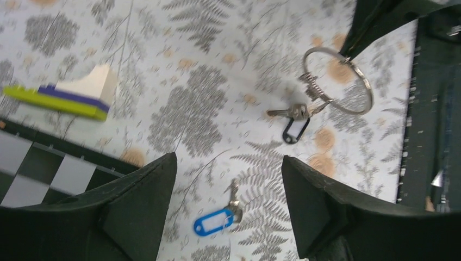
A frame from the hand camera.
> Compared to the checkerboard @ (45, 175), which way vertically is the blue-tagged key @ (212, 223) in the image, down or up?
Down
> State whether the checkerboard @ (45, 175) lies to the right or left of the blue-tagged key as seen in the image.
Left
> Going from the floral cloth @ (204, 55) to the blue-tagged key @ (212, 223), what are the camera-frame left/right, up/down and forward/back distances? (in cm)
1.4 centimetres to the right, 21.1 centimetres down, 3.3 centimetres back
